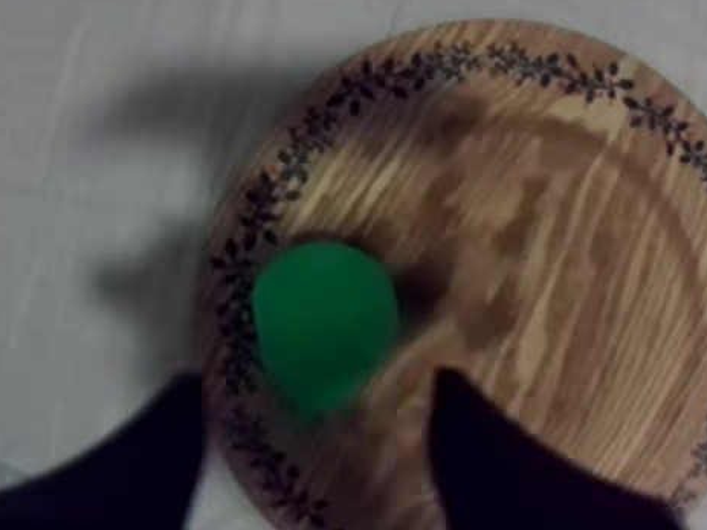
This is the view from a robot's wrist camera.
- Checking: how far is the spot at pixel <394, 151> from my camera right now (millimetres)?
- 278 millimetres
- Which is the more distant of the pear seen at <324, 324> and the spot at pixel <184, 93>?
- the spot at pixel <184, 93>
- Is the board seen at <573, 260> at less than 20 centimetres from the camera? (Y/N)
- N
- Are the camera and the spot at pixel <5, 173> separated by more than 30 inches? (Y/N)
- N
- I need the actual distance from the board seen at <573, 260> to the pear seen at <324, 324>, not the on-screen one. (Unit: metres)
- 0.131 metres
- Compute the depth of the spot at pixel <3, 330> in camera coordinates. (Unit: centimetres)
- 29.5 centimetres
